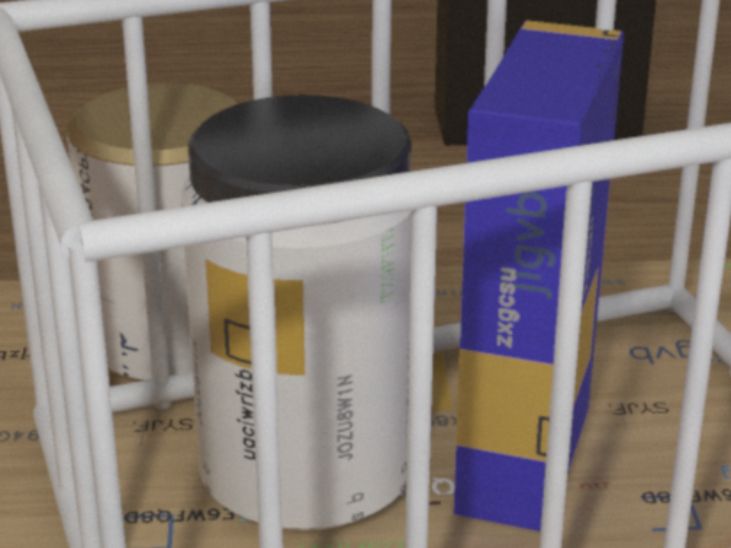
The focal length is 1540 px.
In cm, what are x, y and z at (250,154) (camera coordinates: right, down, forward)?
(-3.8, -4.0, 51.5)

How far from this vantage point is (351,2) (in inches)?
110.63

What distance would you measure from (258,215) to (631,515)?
24.0 cm

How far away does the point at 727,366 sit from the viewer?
66.7 centimetres

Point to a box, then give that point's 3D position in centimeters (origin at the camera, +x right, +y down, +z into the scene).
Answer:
[522, 267], at (5.2, -0.2, 51.4)

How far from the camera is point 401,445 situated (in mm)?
566

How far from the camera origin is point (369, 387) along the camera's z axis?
21.17 inches

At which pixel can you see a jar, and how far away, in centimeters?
(315, 312), 51.4 centimeters

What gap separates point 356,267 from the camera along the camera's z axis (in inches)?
20.09

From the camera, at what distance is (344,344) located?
523 mm

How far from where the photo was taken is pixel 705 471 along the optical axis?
602mm

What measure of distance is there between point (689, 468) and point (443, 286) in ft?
0.775

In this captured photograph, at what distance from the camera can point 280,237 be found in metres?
0.502

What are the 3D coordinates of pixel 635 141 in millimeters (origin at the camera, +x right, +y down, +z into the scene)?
(77, -38, 439)
